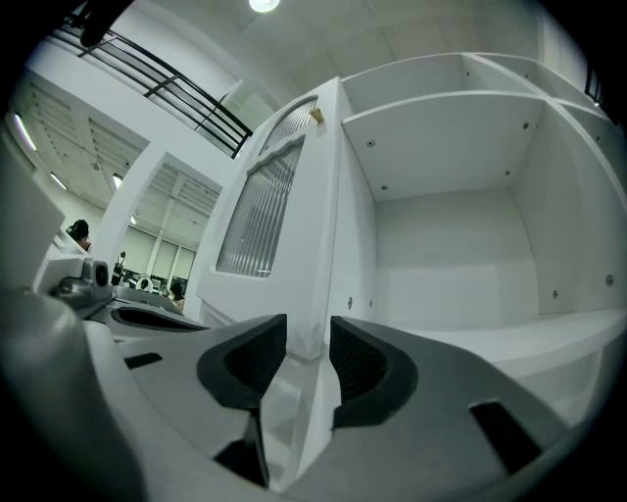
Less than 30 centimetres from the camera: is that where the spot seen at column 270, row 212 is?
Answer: Yes.
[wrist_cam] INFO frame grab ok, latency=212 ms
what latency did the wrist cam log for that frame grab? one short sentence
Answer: The logged latency was 212 ms.
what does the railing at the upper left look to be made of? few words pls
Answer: Dark-painted metal
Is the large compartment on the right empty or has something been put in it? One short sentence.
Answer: The large compartment looks empty.
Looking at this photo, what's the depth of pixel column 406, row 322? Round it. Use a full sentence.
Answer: From the look of it, pixel column 406, row 322 is 25 centimetres from the camera.
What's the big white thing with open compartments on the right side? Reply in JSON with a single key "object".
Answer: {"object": "cabinet"}
